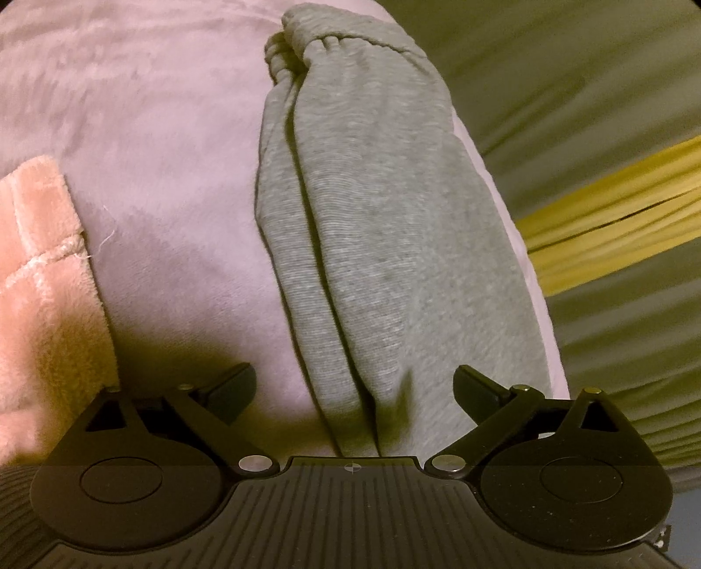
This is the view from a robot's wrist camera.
Which one is less deep in the scene, the spot at (571, 377) or the grey pants near (373, 228)?
the grey pants near (373, 228)
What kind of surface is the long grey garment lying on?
It is lying on a soft pinkish-mauve fabric, like a blanket.
From the grey pants near (373, 228), how far is the mauve blanket near (167, 153)?
156 mm
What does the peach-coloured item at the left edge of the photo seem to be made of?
It seems to be made of a soft, fluffy plush fabric.
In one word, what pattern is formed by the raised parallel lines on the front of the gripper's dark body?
Ridges
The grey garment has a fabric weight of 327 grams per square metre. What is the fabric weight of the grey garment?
The grey garment's fabric weight is 327 grams per square metre.
